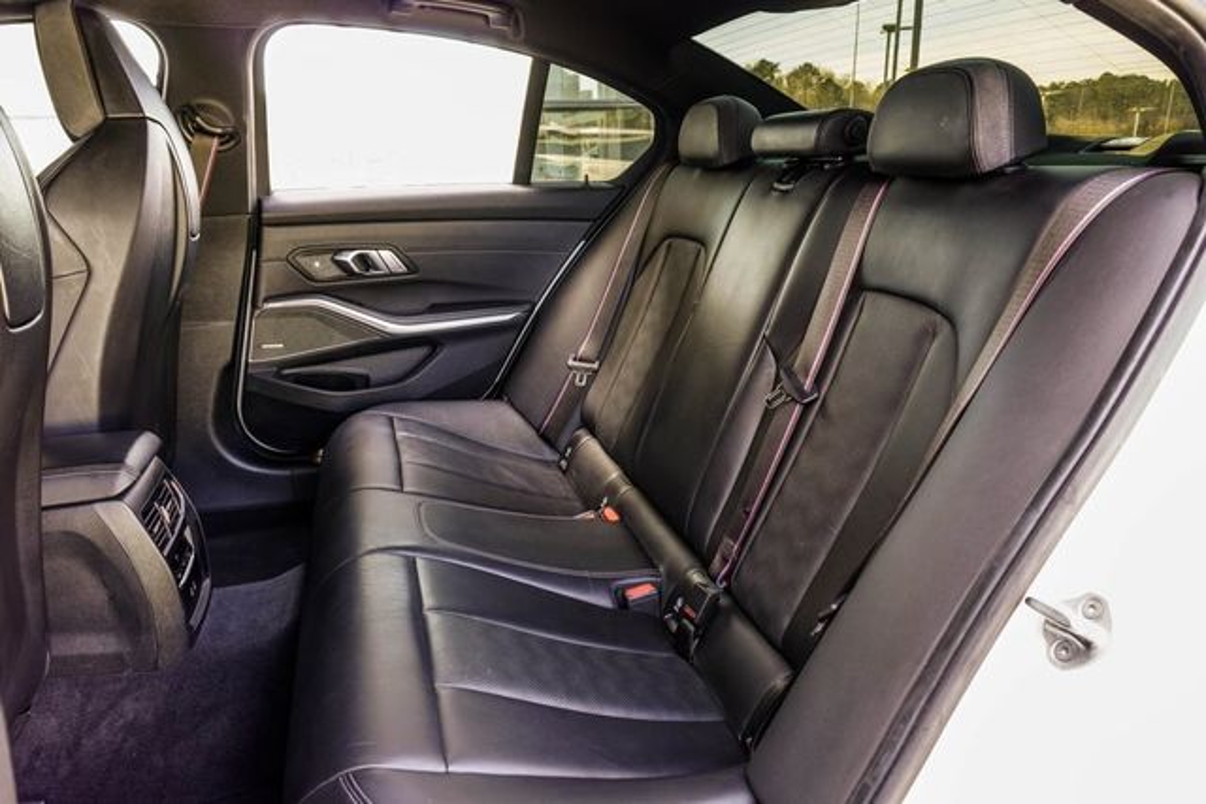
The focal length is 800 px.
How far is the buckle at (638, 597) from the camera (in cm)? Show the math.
Edge pixels: (616, 595), (660, 595)
True span ≈ 7.2 cm
Span in pixels = 660 - 616 = 44 px
Distance = focal length × true span / span in pixels = 800 × 7.2 / 44 = 130.9 cm
